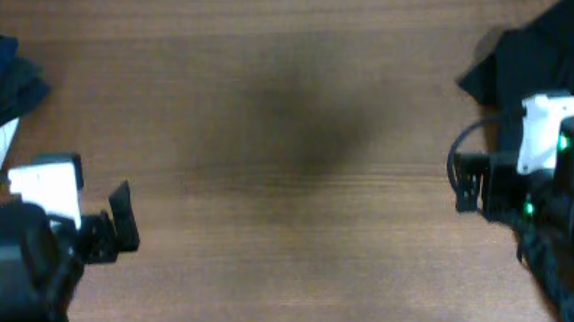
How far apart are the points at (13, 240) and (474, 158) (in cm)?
43.3
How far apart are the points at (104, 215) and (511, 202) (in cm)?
41.1
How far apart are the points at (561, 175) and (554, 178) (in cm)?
1.3
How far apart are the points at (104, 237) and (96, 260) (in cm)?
3.4
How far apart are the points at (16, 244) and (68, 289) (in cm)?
10.3
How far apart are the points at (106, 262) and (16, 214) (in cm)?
15.2
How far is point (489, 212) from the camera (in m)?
0.656
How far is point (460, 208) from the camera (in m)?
0.681
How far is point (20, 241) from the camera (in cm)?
54.5
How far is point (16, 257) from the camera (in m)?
0.542
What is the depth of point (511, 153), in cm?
65.6
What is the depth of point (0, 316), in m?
0.575
